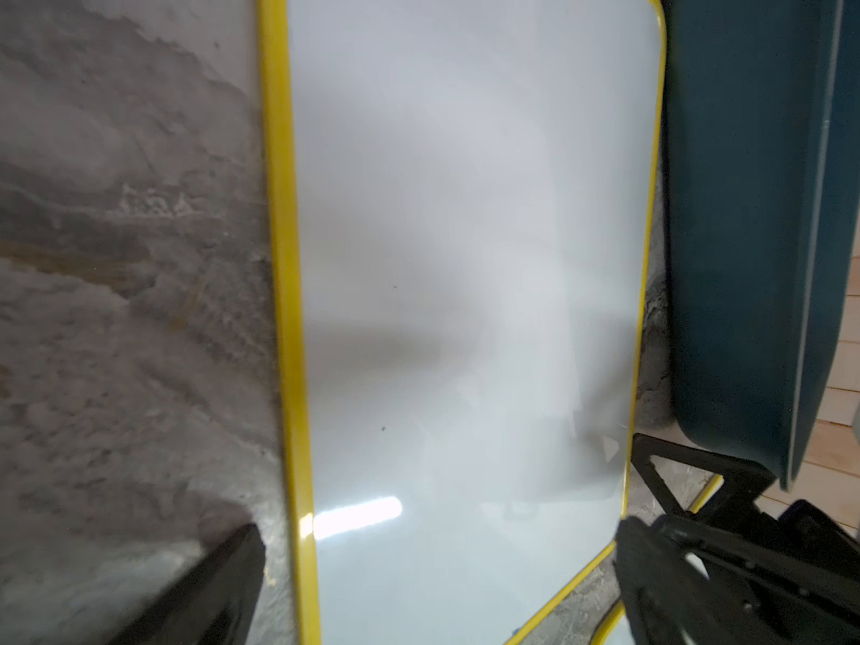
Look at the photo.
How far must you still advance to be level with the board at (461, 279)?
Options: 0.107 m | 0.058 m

0.058 m

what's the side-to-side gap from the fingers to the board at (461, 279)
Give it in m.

right by 0.008 m

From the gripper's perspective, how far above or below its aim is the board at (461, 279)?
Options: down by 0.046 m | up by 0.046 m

up by 0.046 m

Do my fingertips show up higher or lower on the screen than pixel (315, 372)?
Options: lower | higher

lower

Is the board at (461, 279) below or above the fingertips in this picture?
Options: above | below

above

